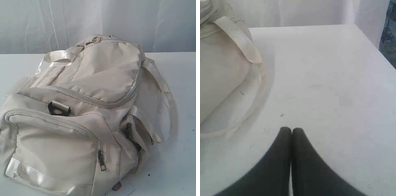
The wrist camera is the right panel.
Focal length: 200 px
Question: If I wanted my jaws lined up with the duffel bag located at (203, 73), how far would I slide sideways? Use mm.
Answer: 144 millimetres left or so.

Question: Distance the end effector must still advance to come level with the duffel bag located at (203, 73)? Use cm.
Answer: 22.5 centimetres or so.

